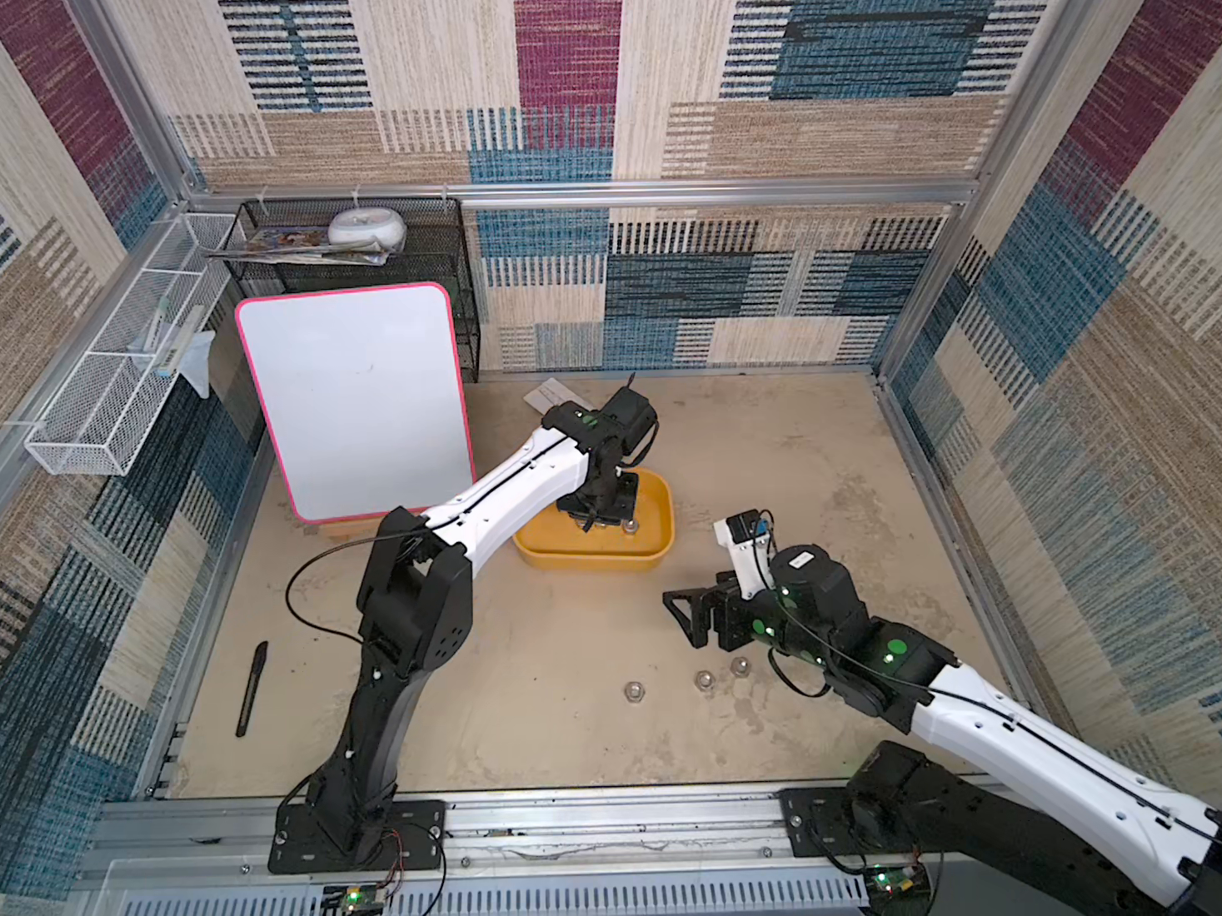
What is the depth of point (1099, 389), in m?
0.779
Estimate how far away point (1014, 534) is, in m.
0.935
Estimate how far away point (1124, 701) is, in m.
0.753
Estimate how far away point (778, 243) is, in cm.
105.8
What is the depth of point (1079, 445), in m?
0.811
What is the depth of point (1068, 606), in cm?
83.4
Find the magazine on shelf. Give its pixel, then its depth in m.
(290, 243), 0.934 m
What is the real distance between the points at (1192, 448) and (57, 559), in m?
1.235
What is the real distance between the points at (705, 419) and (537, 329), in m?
0.354
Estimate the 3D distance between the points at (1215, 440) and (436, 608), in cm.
78.5
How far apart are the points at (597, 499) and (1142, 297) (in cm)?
65.7
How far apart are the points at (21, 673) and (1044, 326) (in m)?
1.304
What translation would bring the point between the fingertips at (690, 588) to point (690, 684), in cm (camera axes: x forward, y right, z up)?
6.6, 1.2, -14.6
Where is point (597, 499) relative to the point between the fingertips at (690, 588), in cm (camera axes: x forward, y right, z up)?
-2.2, -11.8, 11.4
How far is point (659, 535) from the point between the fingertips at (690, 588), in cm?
21.1
